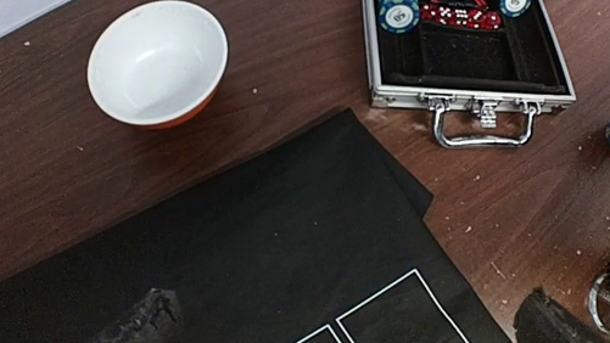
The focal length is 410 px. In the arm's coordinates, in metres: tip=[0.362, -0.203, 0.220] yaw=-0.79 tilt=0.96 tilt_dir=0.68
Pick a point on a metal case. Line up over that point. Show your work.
Metal case: at (483, 102)
Going straight down, the gripper lands at: (312, 323)
Error right in the picture: about 0.142 m
Error up in the picture: about 0.179 m
Picture right, in the arm's axes = (cos(yaw), sin(yaw)) = (cos(-0.79), sin(-0.79)) = (0.704, -0.710)
Picture up, in the arm's axes = (-sin(yaw), cos(yaw)) = (0.710, 0.704)
Move = error right * picture right + error up * picture up = 0.142 * (0.704, -0.710) + 0.179 * (0.710, 0.704) = (0.227, 0.025) m
Target = tip + move = (0.362, -0.203) + (0.227, 0.025) = (0.589, -0.178) m
Length of the move = sqrt(0.227^2 + 0.025^2) = 0.228 m
Already lined up (within 0.02 m)? 0.228 >= 0.02, so no
